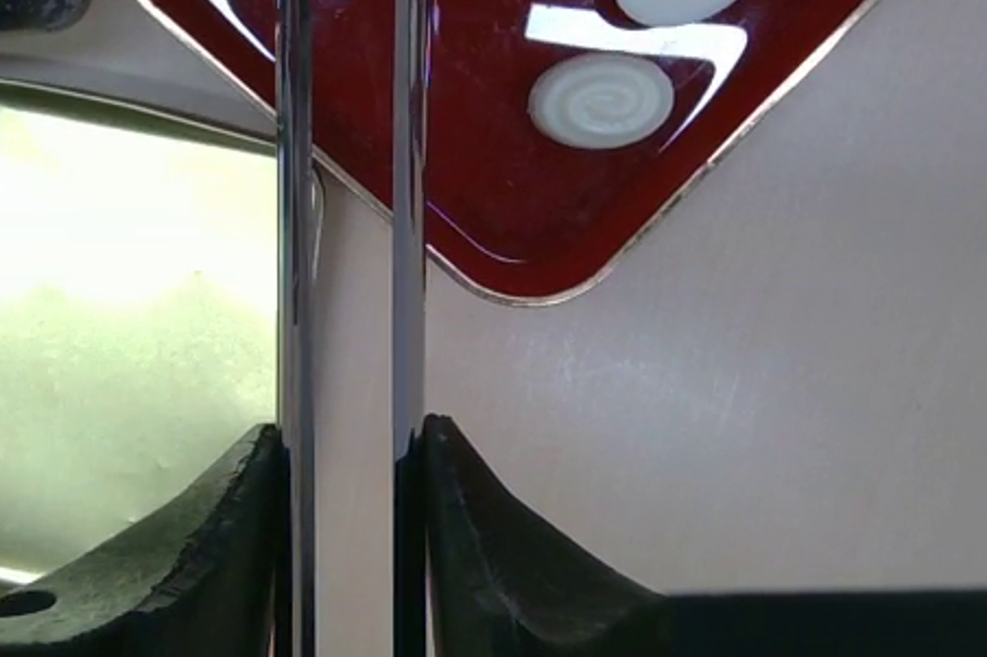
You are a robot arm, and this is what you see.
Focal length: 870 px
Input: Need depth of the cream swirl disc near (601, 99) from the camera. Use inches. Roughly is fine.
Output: Approximately 9 inches
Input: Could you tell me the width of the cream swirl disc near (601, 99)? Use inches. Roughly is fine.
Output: Approximately 1 inch
